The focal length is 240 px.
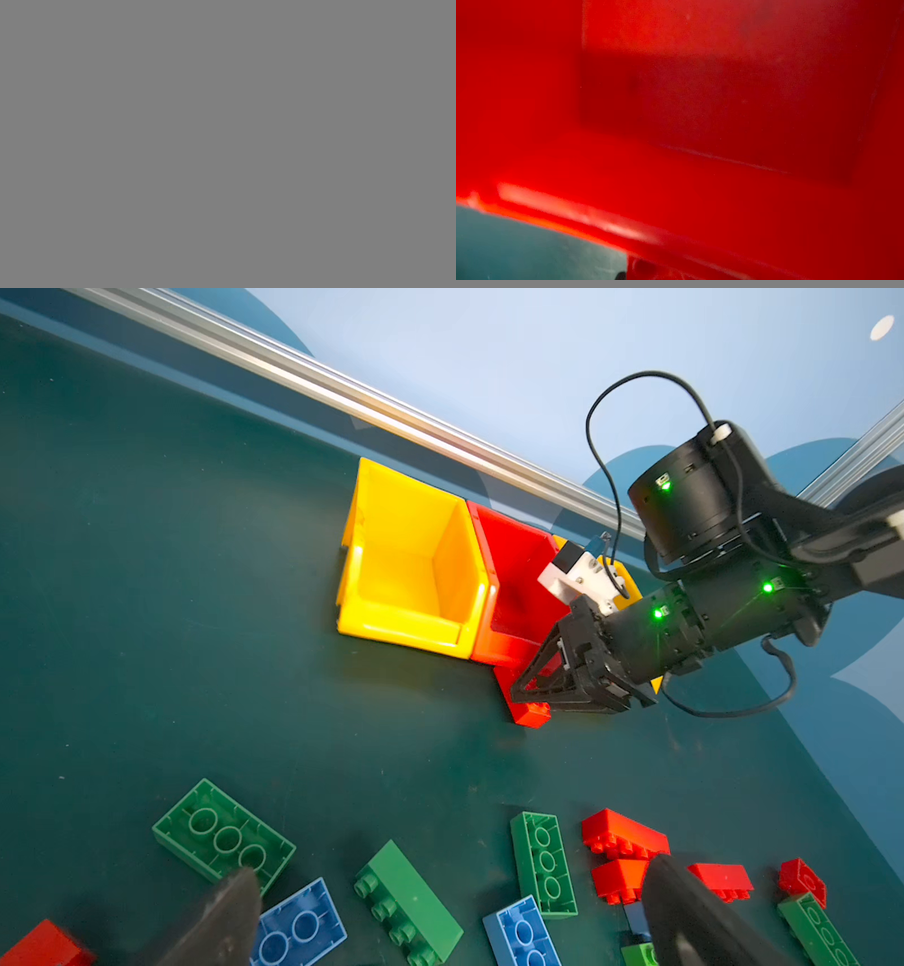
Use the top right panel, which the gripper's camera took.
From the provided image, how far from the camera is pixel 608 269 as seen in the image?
123 millimetres

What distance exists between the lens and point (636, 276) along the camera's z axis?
0.073 meters

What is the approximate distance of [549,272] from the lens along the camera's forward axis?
136 mm

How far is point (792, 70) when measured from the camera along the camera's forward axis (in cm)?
8.5

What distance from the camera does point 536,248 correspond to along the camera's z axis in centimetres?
13.4

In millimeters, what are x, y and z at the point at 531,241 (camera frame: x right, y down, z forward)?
(-90, 57, 134)

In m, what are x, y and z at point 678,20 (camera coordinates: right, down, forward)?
(-0.001, -0.040, 0.087)

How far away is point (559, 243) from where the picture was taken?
0.421 ft

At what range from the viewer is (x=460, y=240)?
15.4 cm

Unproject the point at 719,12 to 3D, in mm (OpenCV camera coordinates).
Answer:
(13, -40, 84)

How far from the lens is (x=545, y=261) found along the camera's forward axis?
5.30 inches

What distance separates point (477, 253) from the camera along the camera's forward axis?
151mm
